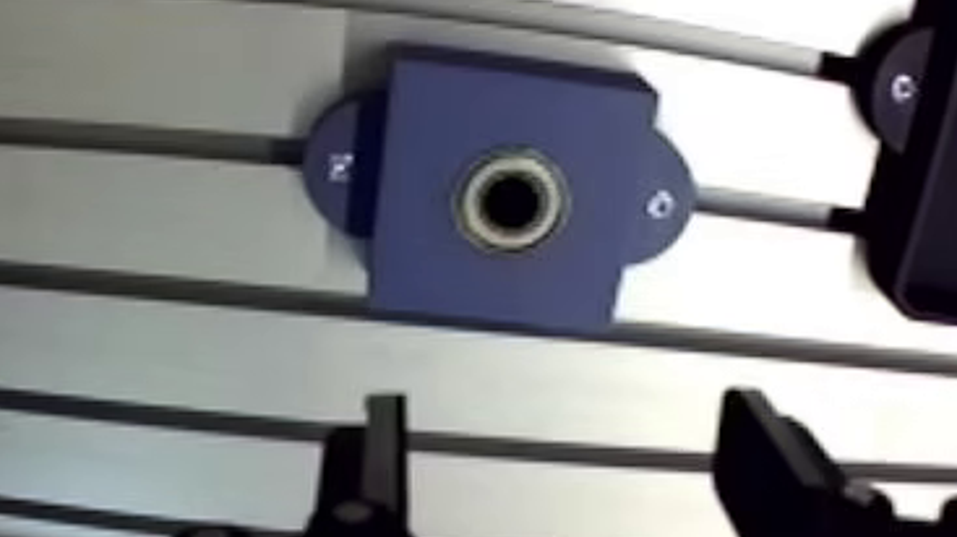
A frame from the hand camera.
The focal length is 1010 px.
What is the true length of the blue housing, not its size in pixels?
Answer:
12.0 cm
Looking at this photo, what's the depth of the blue housing?
Answer:
29.1 cm
How wide is the blue housing, for grasping purposes?
Answer:
7.8 cm
